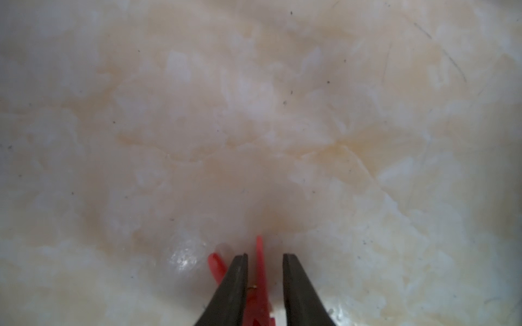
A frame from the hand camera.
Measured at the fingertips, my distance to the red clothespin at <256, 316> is 3.4 cm.
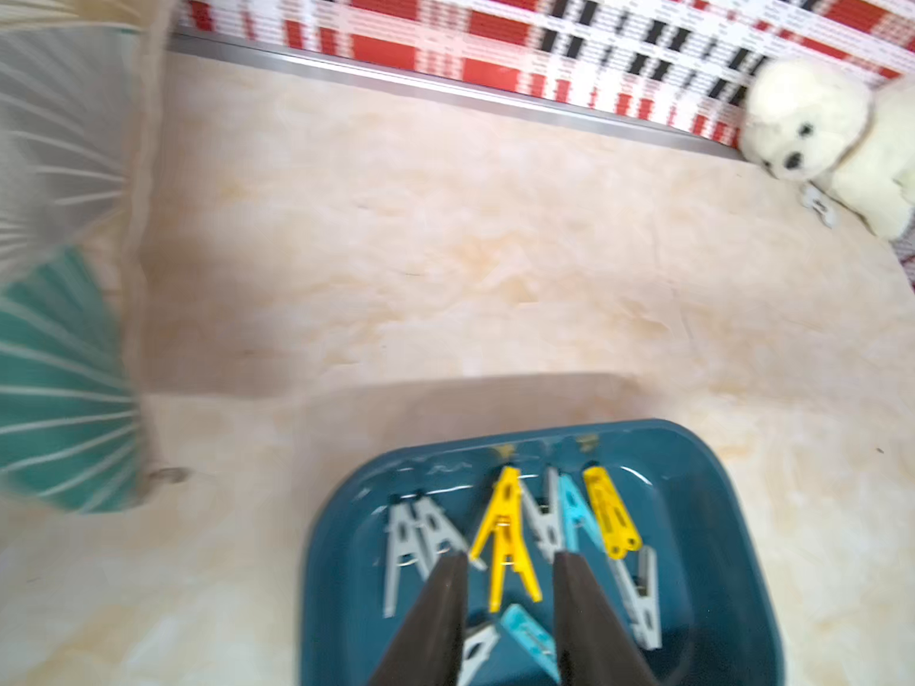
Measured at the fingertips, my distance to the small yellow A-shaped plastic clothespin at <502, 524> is 16.3 cm.
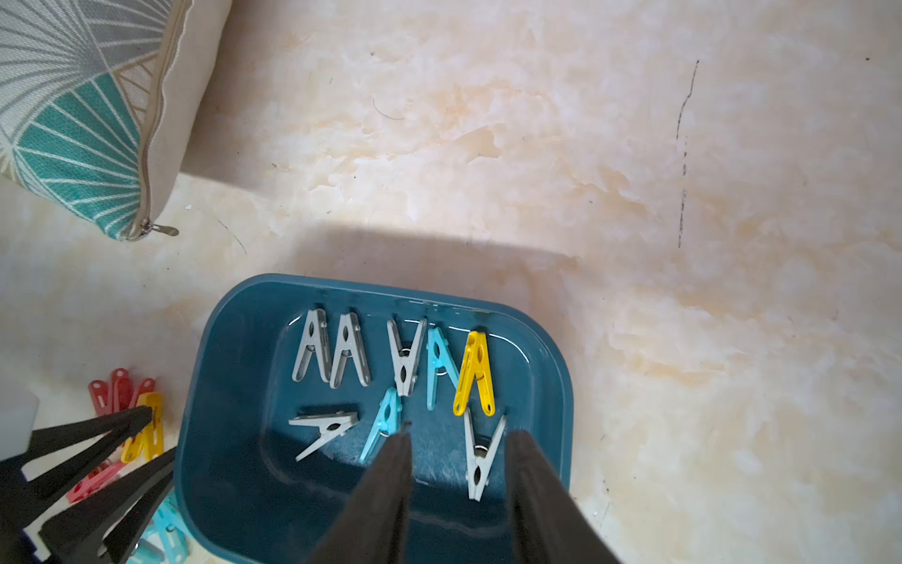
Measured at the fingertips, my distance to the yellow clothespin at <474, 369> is 13.8 cm.
